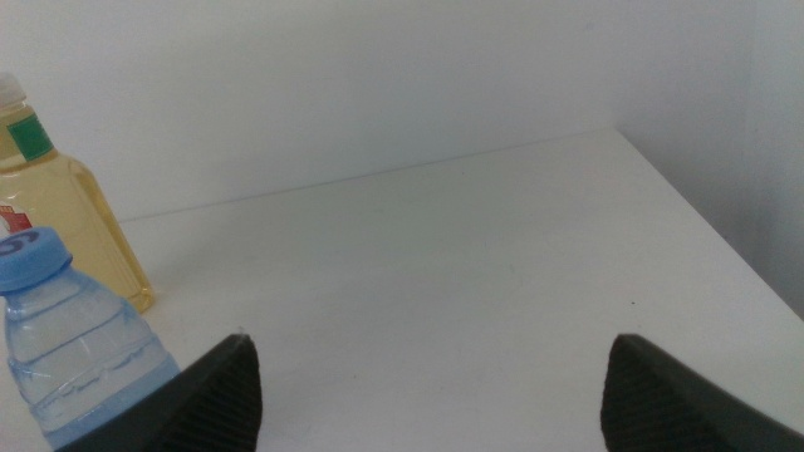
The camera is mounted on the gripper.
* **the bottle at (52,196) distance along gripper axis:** 292 millimetres
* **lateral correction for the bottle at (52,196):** left
